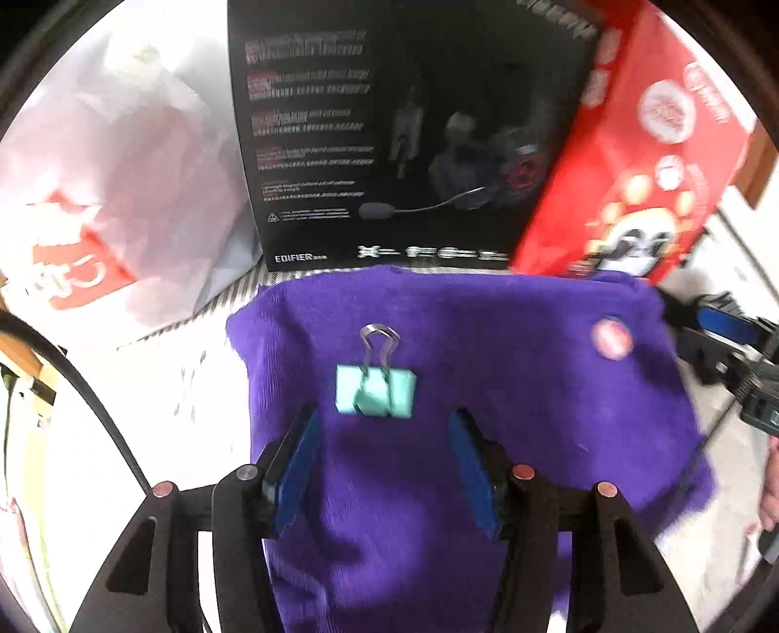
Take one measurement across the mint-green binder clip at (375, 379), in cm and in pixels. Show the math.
True span: about 5.4 cm
Opposite edges: (374, 416), (379, 324)
Span in the image = sqrt((379 - 374)^2 + (416 - 324)^2) = 92 px
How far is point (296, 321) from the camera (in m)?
0.167
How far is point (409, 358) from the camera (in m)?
0.174
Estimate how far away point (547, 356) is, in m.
0.191
